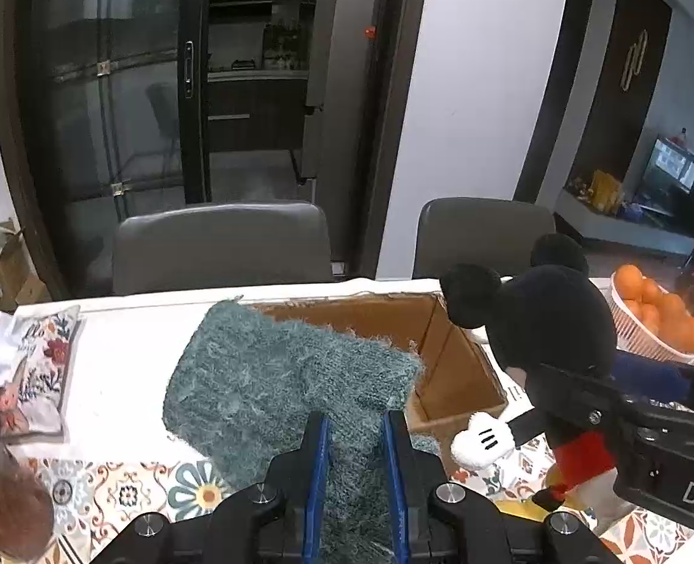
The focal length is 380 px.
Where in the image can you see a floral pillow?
[32,376]

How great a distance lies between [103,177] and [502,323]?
5.227ft

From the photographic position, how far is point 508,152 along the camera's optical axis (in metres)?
1.427

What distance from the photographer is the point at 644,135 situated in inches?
87.11

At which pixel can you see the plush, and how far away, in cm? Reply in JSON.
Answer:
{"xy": [548, 314], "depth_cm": 13.5}

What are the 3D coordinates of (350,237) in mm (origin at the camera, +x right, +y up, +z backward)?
(19, 217, -1805)

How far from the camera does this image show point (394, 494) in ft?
0.254

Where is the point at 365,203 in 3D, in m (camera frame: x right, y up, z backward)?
(0.077, 0.333, -1.570)

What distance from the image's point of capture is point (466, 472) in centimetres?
37.3

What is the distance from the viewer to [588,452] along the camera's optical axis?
0.113 m

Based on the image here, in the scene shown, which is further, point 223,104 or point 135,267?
point 223,104

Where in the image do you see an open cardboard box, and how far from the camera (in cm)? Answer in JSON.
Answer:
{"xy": [455, 365], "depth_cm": 36.1}

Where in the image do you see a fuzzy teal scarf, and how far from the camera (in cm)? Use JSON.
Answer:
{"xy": [273, 376], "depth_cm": 12.6}

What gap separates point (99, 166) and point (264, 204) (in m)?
1.120

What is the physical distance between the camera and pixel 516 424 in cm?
12.9

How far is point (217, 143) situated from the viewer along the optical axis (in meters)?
2.948

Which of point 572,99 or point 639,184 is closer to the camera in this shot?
point 572,99

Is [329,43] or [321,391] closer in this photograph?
[321,391]

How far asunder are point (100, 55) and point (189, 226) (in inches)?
41.65

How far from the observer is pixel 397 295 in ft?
1.217

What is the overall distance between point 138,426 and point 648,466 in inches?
18.35
